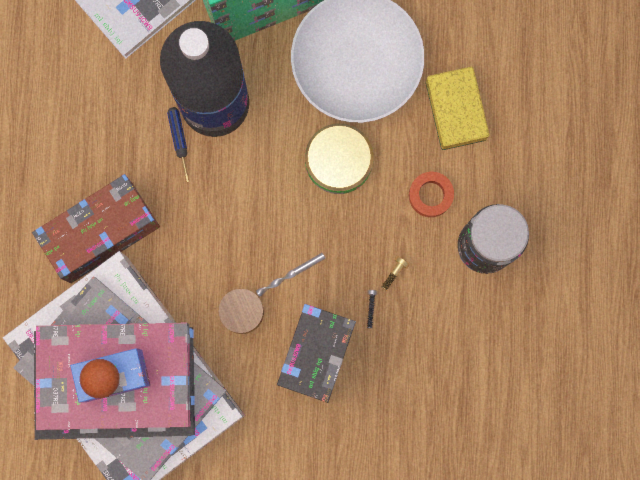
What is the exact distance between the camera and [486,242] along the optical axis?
163.3cm

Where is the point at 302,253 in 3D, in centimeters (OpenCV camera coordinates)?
(-2.2, 1.7, 177.8)

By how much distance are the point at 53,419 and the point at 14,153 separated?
37.4cm

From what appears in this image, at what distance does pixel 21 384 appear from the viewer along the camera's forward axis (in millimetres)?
1760

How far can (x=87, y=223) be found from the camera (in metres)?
1.705

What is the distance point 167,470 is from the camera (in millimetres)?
1671

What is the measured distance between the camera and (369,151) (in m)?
1.757

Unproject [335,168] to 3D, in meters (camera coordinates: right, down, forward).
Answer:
(0.019, -0.088, 1.755)

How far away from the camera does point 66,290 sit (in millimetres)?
1694

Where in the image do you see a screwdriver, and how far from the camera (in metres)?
(178, 136), 1.779 metres

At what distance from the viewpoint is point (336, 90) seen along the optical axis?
5.893 ft

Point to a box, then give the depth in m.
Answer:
(96, 229), 1.705 m

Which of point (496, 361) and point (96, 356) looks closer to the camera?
point (96, 356)

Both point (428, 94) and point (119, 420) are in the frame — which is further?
point (428, 94)

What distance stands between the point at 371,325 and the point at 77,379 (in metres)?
0.391

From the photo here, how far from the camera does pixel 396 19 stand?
178.4cm

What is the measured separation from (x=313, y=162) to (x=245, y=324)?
216 mm

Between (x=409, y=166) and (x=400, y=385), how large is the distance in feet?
0.901
